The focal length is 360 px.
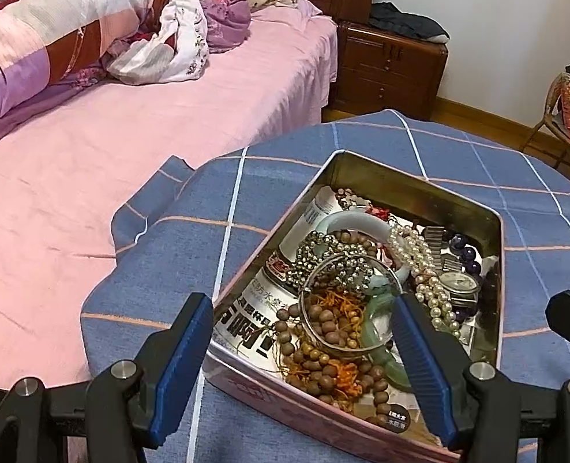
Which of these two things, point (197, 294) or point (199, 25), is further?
point (199, 25)

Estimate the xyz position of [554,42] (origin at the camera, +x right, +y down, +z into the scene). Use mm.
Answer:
(1560, -1073, 1392)

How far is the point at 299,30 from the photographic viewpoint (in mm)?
1266

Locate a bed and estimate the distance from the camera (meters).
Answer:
(38, 203), 0.454 meters

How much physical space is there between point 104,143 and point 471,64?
6.406 ft

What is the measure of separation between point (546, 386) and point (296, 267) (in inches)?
8.04

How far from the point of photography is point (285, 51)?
1.06 metres

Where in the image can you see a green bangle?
(381,330)

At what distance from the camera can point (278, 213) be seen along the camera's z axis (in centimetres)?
27.4

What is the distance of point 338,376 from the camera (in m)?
0.17

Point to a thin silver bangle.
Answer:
(344, 307)

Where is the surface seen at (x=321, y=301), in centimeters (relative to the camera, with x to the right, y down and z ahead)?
(2.1, 4.1, 20.6)

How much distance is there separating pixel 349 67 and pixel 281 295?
5.152 feet

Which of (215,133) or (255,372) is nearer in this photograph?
(255,372)

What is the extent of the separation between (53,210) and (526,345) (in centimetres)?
58.5

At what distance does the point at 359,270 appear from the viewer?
21.7 centimetres

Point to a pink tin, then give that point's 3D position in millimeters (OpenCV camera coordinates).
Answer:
(344,416), at (23, 77, 131)

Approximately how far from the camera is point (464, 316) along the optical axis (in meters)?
0.21

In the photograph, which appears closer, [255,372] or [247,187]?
[255,372]

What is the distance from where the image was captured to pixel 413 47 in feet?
4.55

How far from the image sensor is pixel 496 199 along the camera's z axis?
1.069 feet
